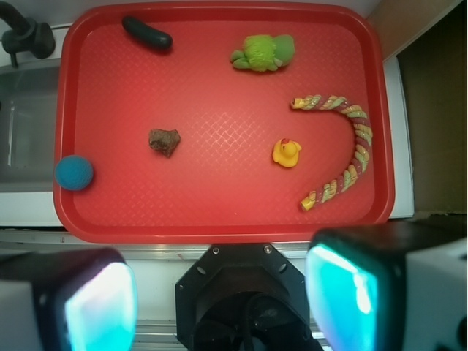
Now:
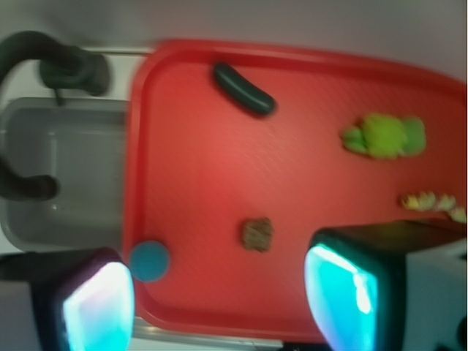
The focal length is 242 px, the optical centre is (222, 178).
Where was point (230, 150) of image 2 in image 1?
[142, 80]
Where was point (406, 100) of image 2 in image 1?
[282, 30]
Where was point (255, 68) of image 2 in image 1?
[158, 21]
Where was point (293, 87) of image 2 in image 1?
[188, 30]
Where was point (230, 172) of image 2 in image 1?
[143, 97]
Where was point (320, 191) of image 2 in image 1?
[220, 105]
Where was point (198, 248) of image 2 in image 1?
[120, 165]
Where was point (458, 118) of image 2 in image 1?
[335, 38]
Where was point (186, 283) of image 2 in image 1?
[112, 198]
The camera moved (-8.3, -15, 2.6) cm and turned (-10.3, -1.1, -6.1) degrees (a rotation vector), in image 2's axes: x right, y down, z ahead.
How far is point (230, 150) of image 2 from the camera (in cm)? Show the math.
Same point in image 1: (142, 80)
Lens distortion: small
Without the rotation = (142, 80) rotated by (10.3, 1.1, 6.1) degrees = (154, 17)
Disparity in y = 17 - 150 = -133 px
Pixels from centre = 17 - 178 = -161 px
Depth = (focal length × move down - pixels from centre × move ahead) / disparity = (242 × (-15) - (-161) × 2.6) / (-133) = (-3630 - (-418.6)) / (-133) = -3211.4 / (-133) = 24.1 cm
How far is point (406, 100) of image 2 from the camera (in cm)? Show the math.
Same point in image 1: (282, 30)
Lens distortion: too large to triangulate
Depth by eye ≈ 23.3 cm
